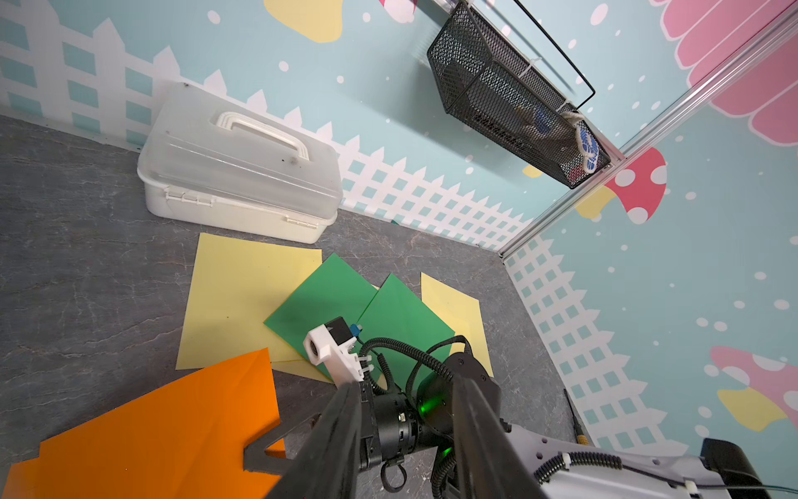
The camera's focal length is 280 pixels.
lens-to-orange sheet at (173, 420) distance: 0.22 metres
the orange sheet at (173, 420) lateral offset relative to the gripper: left: 0.18 metres
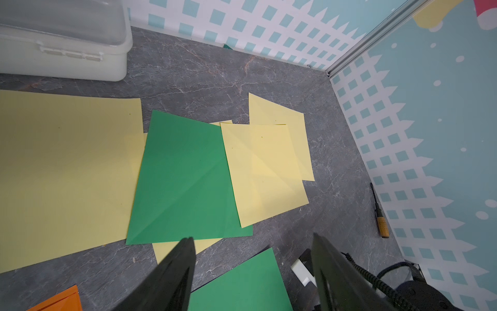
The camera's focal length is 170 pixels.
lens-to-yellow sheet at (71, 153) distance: 0.22 metres
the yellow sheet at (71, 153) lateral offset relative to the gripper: left: 0.23 metres
